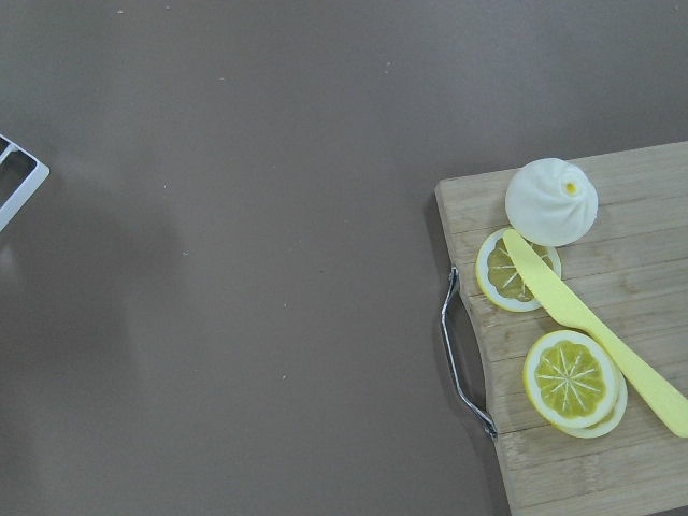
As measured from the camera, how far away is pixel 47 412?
0.322m

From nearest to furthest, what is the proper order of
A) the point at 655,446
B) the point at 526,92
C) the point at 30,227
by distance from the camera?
the point at 655,446, the point at 30,227, the point at 526,92

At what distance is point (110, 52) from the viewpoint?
0.382 metres

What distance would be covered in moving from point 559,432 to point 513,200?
15.1 cm

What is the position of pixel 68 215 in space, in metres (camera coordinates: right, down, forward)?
(-0.195, -0.032, 0.352)

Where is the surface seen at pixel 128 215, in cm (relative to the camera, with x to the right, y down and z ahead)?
(-15.3, -3.2, 35.4)

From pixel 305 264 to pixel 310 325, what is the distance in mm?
42

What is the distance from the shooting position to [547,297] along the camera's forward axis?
328 mm

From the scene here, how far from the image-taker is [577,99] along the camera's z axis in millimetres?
389

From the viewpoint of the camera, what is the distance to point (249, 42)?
1.276 feet

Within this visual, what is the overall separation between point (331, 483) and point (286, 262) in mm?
148

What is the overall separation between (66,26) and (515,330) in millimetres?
404

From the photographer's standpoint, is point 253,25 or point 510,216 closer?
point 510,216

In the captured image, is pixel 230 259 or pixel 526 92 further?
pixel 526 92

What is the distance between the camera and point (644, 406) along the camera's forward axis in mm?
320

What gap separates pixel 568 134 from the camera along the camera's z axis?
381mm

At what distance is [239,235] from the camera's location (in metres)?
0.353

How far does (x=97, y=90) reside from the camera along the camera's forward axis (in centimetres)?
37.5

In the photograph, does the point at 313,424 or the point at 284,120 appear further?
the point at 284,120

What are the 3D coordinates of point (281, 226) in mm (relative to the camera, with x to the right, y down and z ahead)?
(-45, -25, 356)

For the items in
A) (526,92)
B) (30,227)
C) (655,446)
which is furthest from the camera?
(526,92)

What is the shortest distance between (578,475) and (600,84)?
29.0cm

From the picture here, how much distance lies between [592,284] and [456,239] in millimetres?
98
